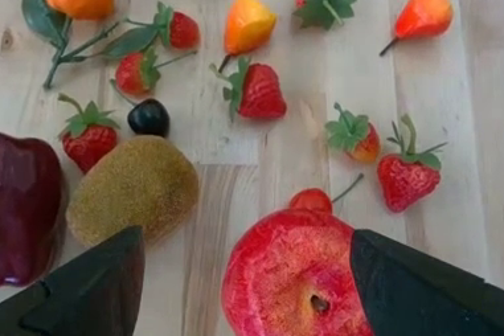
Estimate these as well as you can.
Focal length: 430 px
Getting the brown kiwi at (140,188) to the red fruit at (290,296) means moving it which way on screen, right or left?
Right
Is the brown kiwi at (140,188) narrower than a width of 30 millimetres? Return a boolean.
False
Down or up in the picture: which way must the brown kiwi at (140,188) go to end up at the red fruit at (290,296)?
Down
